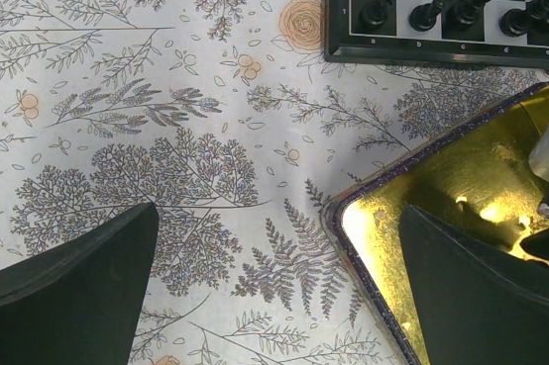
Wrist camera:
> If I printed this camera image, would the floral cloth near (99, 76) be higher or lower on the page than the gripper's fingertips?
higher
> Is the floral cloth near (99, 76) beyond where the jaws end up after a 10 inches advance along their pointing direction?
no
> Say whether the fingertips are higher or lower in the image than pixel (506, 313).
higher
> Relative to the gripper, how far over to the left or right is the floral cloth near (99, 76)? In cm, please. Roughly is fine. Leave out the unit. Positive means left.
12
